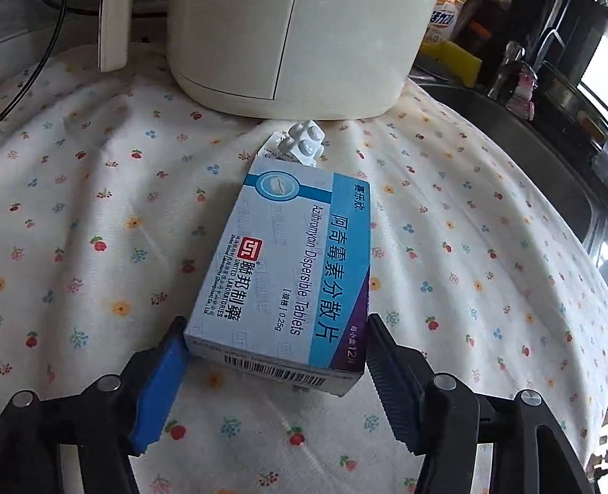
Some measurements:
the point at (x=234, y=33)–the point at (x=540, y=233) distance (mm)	272
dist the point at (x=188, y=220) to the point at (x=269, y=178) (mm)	47
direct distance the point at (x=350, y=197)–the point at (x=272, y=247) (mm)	51
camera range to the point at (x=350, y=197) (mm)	156
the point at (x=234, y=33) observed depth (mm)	154
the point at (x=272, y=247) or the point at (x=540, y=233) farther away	point at (x=540, y=233)
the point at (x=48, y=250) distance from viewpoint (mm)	124
